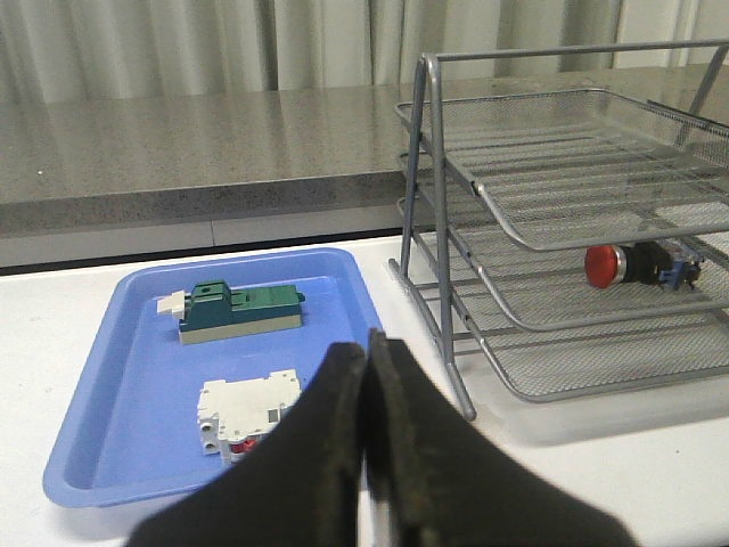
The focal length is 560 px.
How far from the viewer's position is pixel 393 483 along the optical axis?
0.244 feet

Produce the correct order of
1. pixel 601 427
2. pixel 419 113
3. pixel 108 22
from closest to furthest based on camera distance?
pixel 601 427
pixel 419 113
pixel 108 22

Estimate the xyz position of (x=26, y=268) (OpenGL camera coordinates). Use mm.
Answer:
(-424, -25, -706)

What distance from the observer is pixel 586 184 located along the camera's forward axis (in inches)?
19.29

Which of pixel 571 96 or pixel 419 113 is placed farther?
pixel 571 96

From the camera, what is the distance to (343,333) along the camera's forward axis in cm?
56.6

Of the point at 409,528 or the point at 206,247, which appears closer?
the point at 409,528

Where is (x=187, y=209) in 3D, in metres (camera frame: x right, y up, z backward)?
(-0.223, 0.049, -0.703)

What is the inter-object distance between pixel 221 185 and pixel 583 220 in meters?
0.443

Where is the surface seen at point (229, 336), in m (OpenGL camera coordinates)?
(-0.136, -0.089, -0.560)

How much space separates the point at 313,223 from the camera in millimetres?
748

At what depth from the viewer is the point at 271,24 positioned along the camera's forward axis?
1.122 metres

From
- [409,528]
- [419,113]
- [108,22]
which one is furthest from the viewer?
[108,22]

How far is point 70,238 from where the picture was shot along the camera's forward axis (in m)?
0.696

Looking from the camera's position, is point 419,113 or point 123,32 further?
point 123,32

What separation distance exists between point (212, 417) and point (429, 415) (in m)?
0.362

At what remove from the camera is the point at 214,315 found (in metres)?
0.547

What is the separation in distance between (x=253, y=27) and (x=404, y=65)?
33.3 centimetres

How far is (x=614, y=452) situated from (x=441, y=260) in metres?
0.195

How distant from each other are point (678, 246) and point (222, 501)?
18.08 inches

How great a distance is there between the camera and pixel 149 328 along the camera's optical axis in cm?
57.7

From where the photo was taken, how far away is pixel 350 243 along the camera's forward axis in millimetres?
748

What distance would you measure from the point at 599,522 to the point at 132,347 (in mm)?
556
